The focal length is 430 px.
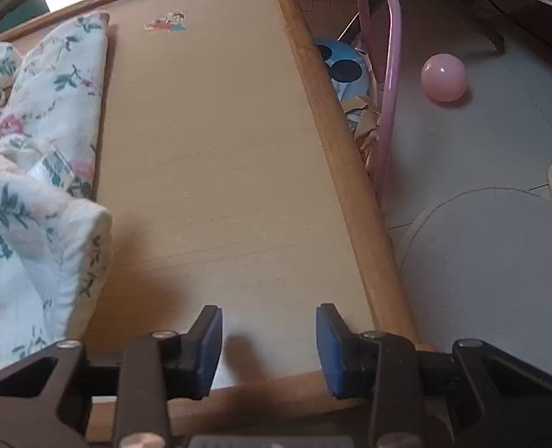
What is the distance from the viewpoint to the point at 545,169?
72.6cm

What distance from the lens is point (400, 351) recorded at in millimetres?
87

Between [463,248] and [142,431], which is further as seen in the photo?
[463,248]

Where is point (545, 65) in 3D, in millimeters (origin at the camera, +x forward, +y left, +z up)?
(869, -658, 380)

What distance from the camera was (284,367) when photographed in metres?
0.170

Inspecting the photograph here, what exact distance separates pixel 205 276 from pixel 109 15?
0.288 metres

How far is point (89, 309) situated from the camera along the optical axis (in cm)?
16.2

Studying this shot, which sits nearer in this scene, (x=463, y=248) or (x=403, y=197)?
(x=463, y=248)

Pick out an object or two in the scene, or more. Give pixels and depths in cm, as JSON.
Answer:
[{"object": "tabletop", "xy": [217, 182], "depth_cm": 22.6}]

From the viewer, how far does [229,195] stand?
220 millimetres

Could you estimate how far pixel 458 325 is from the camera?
1.466 ft

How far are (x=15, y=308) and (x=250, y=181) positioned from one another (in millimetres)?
142

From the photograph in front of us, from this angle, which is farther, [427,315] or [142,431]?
[427,315]

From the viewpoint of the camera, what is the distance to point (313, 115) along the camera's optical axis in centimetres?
24.1

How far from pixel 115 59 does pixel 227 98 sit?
0.376 feet

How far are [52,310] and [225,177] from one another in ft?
0.363

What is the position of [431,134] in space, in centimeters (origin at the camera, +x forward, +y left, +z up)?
(80.3, -30.3, 17.3)

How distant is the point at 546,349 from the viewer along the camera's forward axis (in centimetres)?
40.8
